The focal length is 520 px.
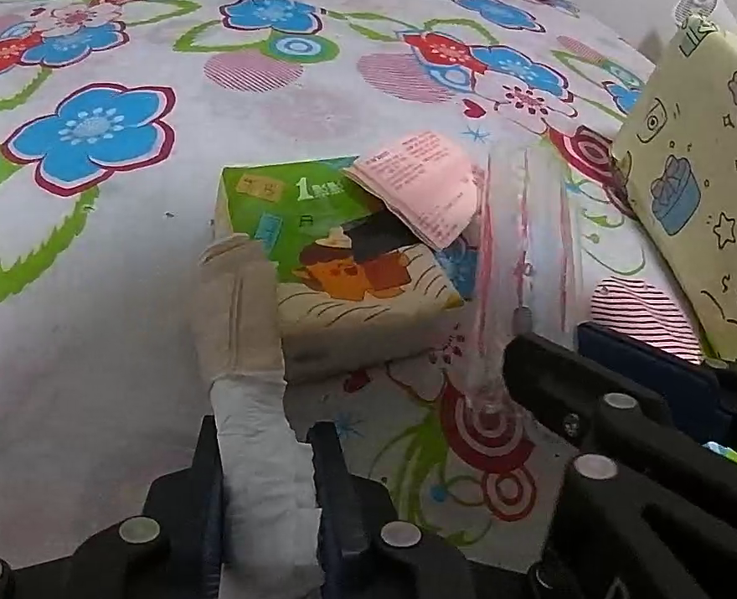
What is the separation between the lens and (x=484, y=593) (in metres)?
0.069

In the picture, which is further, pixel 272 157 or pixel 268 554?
pixel 272 157

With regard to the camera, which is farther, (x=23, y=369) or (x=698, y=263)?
(x=698, y=263)

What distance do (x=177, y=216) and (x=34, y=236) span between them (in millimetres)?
55

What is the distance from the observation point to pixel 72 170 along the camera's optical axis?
0.182 metres

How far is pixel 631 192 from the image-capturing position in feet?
0.746

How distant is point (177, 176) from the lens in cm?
18.9

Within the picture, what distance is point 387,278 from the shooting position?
142 mm

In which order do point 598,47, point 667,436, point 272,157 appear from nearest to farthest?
1. point 667,436
2. point 272,157
3. point 598,47

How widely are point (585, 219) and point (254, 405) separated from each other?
17.8 cm

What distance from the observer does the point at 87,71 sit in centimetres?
23.9

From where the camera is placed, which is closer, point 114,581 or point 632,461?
point 114,581

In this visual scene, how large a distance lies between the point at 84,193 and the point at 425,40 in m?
0.251

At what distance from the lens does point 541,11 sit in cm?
45.4

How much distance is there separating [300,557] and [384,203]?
0.360 feet

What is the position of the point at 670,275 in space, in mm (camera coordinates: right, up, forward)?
(140, 11, 207)

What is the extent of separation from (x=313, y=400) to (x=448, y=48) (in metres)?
0.278

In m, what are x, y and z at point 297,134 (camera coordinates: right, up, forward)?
(-0.030, 0.073, 0.219)

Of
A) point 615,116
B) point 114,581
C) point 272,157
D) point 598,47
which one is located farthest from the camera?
point 598,47

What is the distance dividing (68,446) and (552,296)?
13.7 cm

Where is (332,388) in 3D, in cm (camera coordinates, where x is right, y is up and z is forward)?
(-1.0, -2.5, 14.2)

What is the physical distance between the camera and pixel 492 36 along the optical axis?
357 millimetres

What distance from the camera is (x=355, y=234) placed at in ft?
0.496
